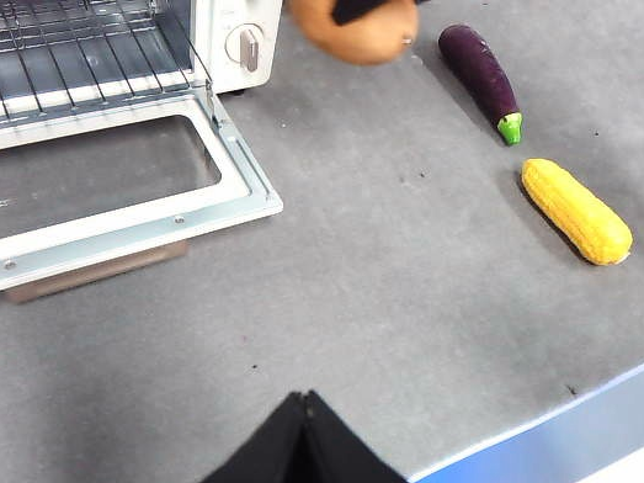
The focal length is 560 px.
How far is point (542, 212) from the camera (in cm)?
57.3
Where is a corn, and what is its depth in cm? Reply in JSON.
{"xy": [601, 234], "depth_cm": 52.5}
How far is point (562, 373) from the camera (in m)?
0.482
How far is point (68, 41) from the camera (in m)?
0.521
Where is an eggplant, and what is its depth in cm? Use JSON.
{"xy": [467, 52], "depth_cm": 63.6}
